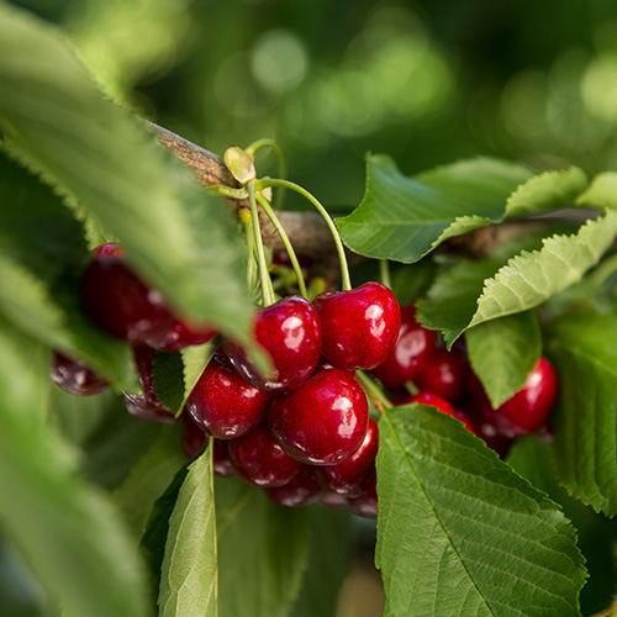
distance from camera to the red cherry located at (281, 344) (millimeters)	245
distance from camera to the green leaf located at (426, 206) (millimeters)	315
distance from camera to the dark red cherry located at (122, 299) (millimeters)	217
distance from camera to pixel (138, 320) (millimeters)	219
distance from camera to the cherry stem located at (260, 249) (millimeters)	259
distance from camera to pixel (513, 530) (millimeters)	274
